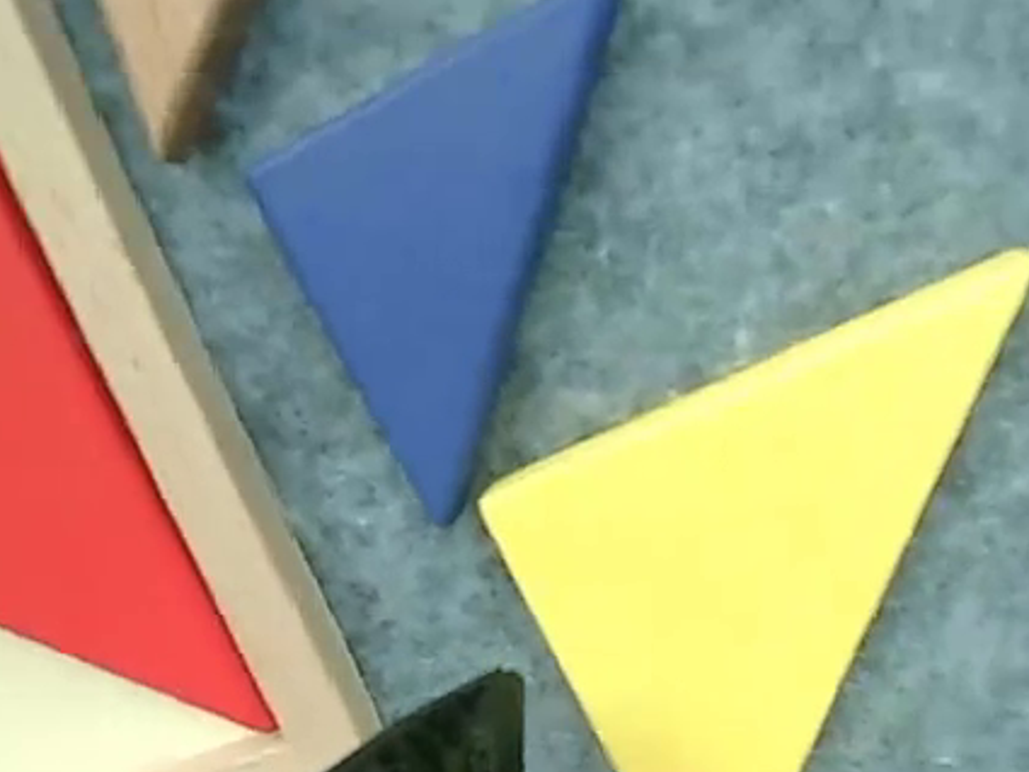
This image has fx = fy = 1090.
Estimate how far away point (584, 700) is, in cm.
13.8
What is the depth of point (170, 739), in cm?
15.0
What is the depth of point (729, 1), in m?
0.12
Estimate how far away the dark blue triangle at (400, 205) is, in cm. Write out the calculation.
Real span ≈ 3.2 cm
Edge pixels: (263, 162), (540, 249)
Span in the image = √((540 - 263)² + (249 - 162)²) = 290 px
Depth = focal length · real span / span in the image = 1090 · 3.2 / 290 = 12.0 cm
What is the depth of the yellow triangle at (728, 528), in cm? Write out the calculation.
Real span ≈ 4.2 cm
Edge pixels: (562, 450), (880, 599)
Span in the image = √((880 - 562)² + (599 - 450)²) = 351 px
Depth = focal length · real span / span in the image = 1090 · 4.2 / 351 = 13.0 cm
